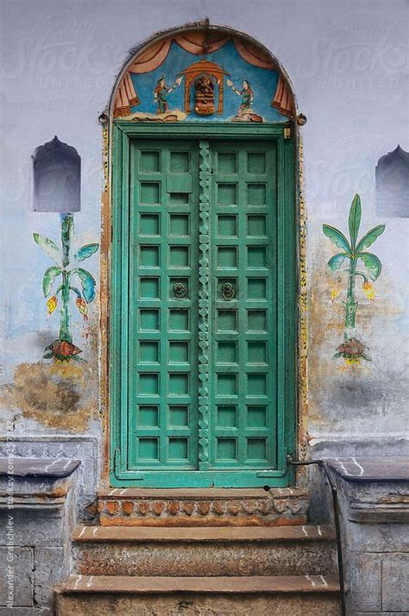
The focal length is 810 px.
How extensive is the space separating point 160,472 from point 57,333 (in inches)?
52.7

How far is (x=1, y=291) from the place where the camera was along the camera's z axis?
20.5 feet

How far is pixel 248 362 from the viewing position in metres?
6.43

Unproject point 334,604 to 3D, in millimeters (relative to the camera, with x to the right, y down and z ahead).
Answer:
(888, 2028, 5570)

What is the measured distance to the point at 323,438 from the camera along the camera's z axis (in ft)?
20.4

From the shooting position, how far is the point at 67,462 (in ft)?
19.6

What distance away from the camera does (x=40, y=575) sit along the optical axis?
18.1 ft

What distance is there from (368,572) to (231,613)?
972 millimetres

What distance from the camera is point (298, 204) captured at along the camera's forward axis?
6297mm

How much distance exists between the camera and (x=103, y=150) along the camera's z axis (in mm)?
6277

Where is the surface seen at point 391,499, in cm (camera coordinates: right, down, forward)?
(124, 126, 538)

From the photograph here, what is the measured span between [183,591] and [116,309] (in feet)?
7.07

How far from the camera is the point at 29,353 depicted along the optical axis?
6.26m

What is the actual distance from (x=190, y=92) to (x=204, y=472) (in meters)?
2.99

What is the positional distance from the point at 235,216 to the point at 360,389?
5.50 feet

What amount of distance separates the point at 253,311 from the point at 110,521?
1.95 metres

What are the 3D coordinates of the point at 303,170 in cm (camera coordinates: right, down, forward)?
(76, -106, 629)

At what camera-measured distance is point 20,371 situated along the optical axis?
20.5ft
